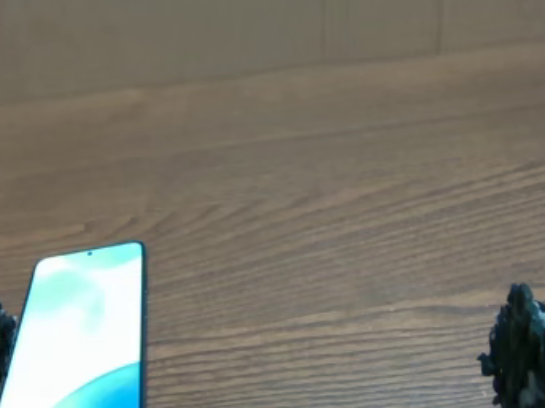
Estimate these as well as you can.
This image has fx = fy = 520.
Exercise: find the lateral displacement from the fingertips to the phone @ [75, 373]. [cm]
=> 9.8 centimetres to the left, more or less.
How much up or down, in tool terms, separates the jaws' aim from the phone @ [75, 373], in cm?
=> Should be 16.3 centimetres down.
